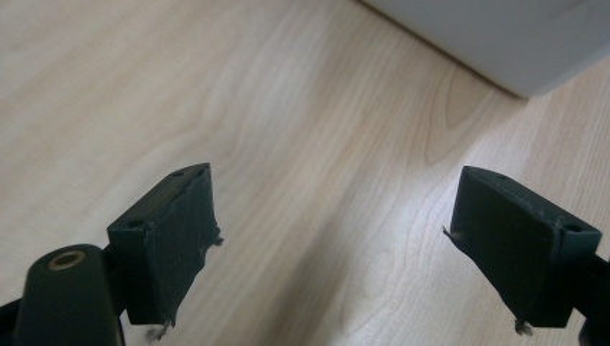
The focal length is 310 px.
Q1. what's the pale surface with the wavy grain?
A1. It's a wood-grain surface, like a tabletop.

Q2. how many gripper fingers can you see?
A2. There are two gripper fingers in view.

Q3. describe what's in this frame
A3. Two dark, worn gripper fingers are open over a light wood-grain surface, with part of a smooth grey object at the top right.

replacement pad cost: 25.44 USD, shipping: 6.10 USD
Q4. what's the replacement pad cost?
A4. The replacement pad costs 25.44 USD.

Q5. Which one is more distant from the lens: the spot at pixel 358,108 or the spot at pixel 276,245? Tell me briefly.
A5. That's the spot at pixel 358,108.

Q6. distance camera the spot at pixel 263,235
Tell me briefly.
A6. The spot at pixel 263,235 sits about 15.1 centimeters away.

